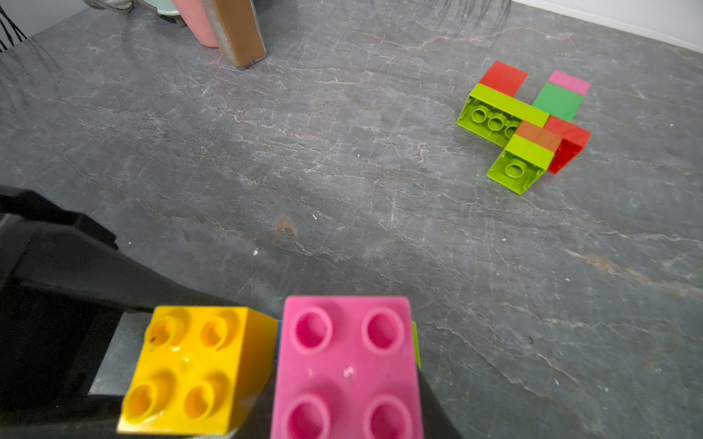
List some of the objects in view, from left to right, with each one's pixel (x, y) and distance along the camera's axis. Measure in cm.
- multicolored toy brick assembly: [347, 367]; 5.4 cm
- multicolored toy brick assembly: [538, 138]; 19.2 cm

